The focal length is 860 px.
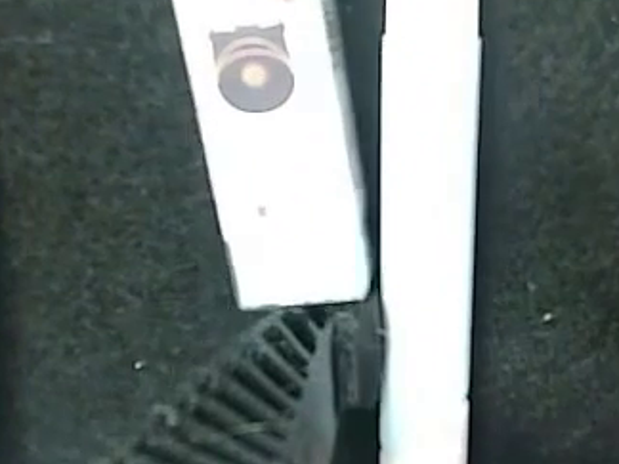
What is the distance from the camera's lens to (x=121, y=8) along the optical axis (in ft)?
0.424

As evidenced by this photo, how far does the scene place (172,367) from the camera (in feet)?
0.478

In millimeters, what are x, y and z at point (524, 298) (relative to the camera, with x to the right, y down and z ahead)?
(34, 11, 133)

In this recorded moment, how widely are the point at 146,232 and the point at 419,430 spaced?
52mm

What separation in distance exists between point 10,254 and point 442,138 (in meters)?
0.071

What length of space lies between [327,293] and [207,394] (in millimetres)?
26

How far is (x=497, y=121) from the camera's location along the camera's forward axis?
12.6 centimetres

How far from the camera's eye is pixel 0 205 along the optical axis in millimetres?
143

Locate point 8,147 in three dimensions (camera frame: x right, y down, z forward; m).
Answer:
(-0.045, -0.013, 0.140)

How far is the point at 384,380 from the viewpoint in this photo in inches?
5.05

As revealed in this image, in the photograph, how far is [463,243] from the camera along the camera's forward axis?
0.420 ft

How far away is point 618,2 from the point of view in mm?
118

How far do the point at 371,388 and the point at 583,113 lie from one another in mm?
51

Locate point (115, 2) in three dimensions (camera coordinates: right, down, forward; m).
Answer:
(-0.028, -0.033, 0.129)

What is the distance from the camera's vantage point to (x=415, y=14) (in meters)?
0.117

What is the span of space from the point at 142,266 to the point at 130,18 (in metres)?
0.038

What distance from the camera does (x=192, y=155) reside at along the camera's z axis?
0.443ft

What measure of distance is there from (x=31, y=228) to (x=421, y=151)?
0.063m
